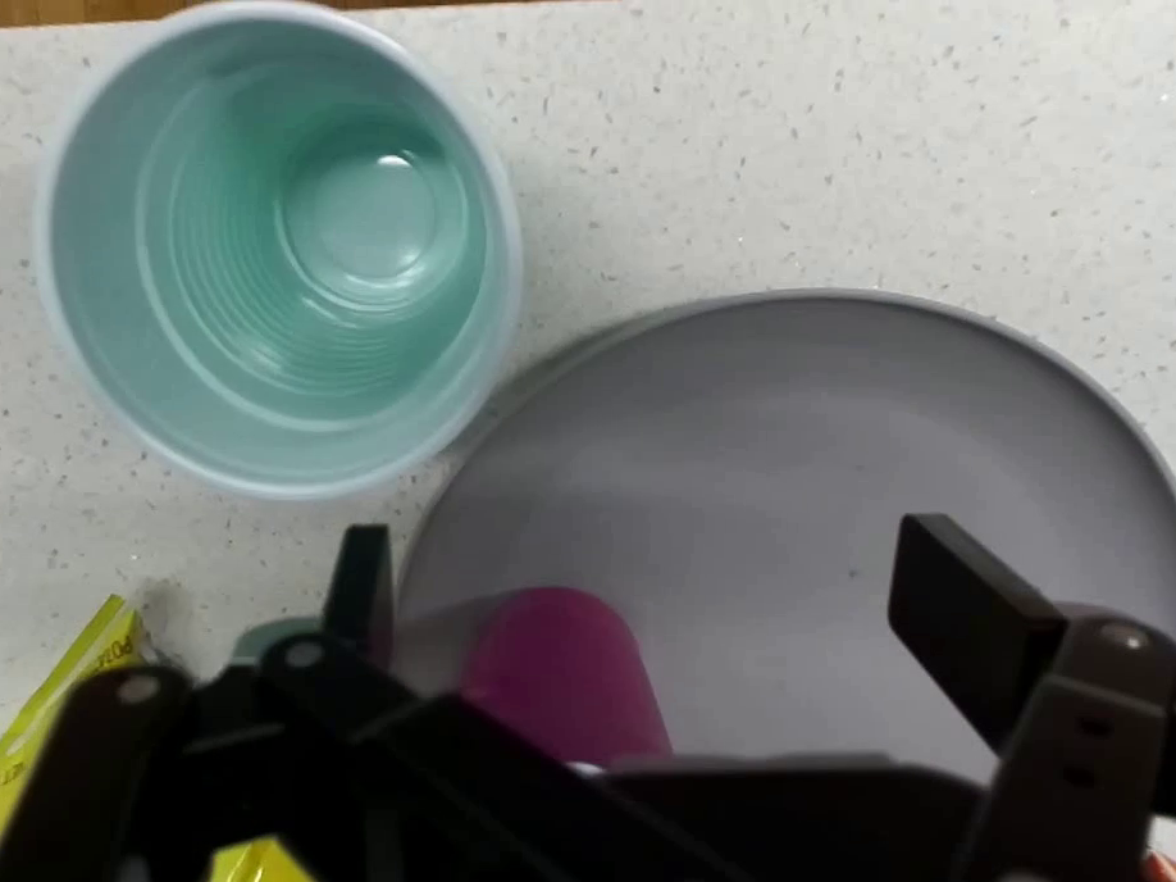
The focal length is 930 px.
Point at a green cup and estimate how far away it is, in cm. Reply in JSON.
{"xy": [279, 232], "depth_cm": 28.3}
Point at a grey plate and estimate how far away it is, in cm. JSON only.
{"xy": [694, 485], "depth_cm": 30.6}
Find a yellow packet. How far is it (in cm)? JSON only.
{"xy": [108, 645], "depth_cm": 30.1}
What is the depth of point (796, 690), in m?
0.328
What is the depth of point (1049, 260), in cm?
27.8
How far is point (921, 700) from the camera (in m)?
0.325
